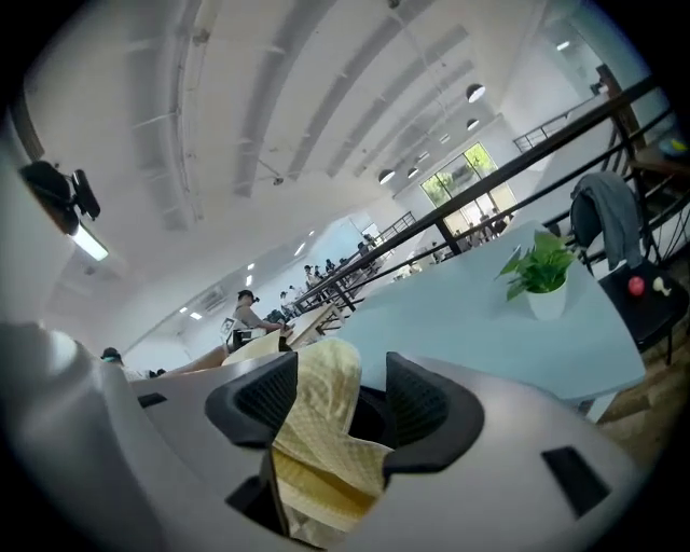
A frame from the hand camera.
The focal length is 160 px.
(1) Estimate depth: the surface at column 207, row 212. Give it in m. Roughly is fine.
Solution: 2.84 m.
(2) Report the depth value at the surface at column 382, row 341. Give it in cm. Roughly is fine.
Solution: 65 cm from the camera.
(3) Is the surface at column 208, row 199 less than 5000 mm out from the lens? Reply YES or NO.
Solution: YES.
